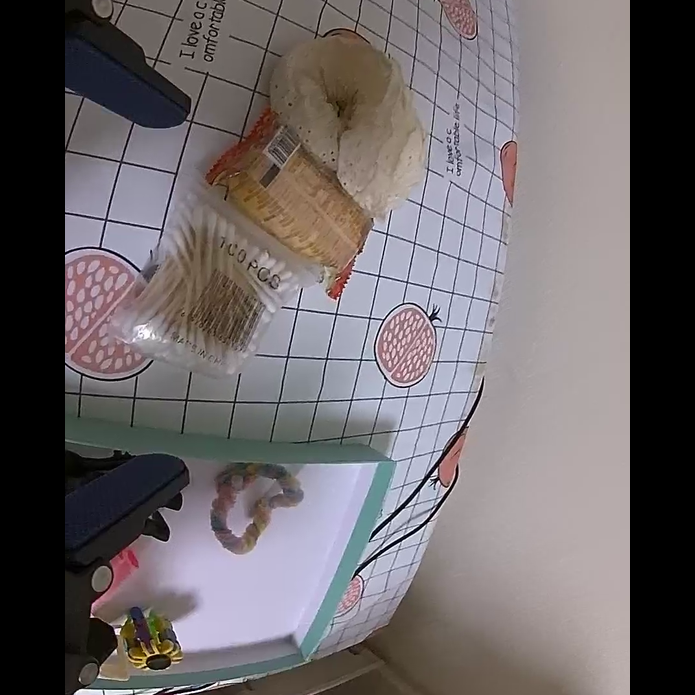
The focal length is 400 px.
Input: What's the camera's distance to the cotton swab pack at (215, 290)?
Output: Approximately 6.5 inches.
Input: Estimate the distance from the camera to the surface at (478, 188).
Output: The surface at (478, 188) sits about 12.6 inches away.
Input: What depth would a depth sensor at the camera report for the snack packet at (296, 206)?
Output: Somewhere near 7.4 inches.
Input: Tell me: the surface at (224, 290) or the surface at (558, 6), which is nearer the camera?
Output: That would be the surface at (224, 290).
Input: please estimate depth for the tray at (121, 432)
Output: About 6.8 inches.
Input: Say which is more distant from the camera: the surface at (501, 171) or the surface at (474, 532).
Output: The surface at (474, 532), I'd say.
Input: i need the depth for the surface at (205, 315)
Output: That's 6.4 inches.
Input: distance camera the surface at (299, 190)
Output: 7.4 inches from the camera.
